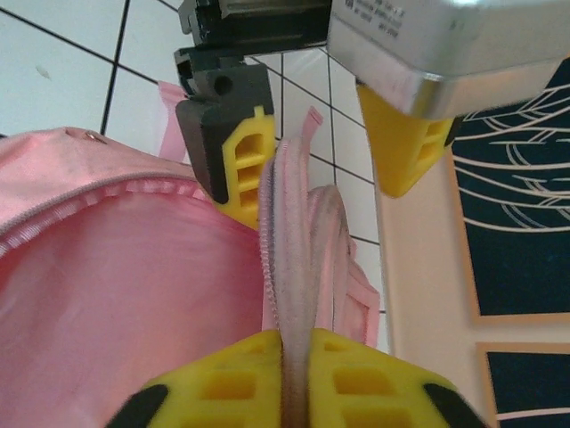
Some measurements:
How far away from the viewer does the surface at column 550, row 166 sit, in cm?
42.8cm

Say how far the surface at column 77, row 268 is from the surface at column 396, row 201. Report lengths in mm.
469mm

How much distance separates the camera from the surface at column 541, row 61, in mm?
78mm

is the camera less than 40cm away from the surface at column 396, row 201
No

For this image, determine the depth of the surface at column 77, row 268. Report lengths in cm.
23.2cm

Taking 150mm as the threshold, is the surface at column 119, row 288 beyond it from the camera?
Yes

